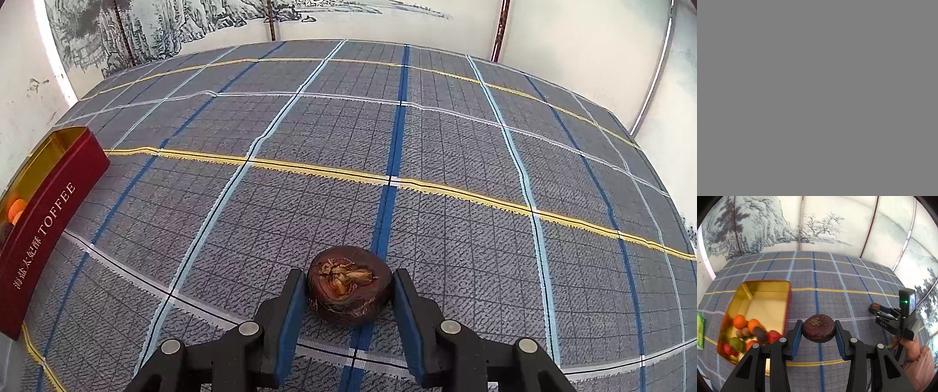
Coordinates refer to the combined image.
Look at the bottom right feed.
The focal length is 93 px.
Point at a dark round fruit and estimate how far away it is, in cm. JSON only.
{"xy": [818, 330], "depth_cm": 9.6}
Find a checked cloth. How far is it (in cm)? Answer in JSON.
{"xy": [832, 280], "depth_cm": 34.4}
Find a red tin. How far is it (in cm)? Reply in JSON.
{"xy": [760, 301], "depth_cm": 24.3}
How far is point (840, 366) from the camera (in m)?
0.162
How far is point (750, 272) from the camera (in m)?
0.330
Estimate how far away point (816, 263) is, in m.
0.413
